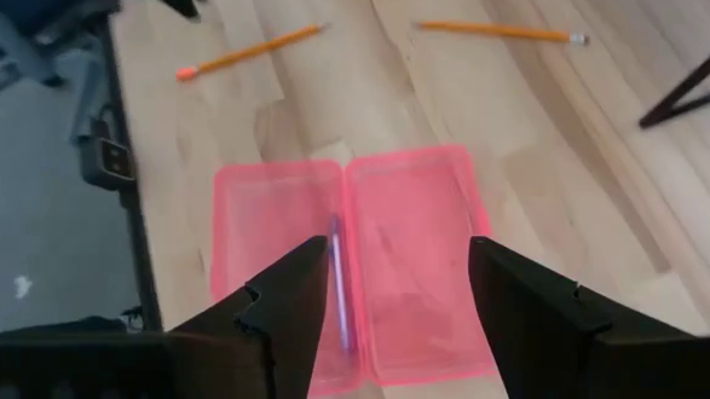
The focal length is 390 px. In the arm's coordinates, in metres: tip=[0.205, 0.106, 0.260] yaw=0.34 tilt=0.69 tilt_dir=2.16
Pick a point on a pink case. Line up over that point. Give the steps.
Pink case: at (350, 248)
Spot straight below the gripper: (433, 290)
Error right in the picture ~ -0.080 m
Error up in the picture ~ 0.041 m
Picture right, in the arm's axes = (cos(yaw), sin(yaw)) = (cos(0.34), sin(0.34)) = (0.943, 0.333)
Picture up, in the arm's axes = (-sin(yaw), cos(yaw)) = (-0.333, 0.943)
Move = error right * picture right + error up * picture up = -0.080 * (0.943, 0.333) + 0.041 * (-0.333, 0.943) = (-0.089, 0.012) m
New position = tip + move = (0.205, 0.106) + (-0.089, 0.012) = (0.116, 0.118) m
Length of the move = sqrt((-0.089)**2 + 0.012**2) = 0.090 m
Lined up to begin with (within 0.02 m)? 0.090 >= 0.02, so no
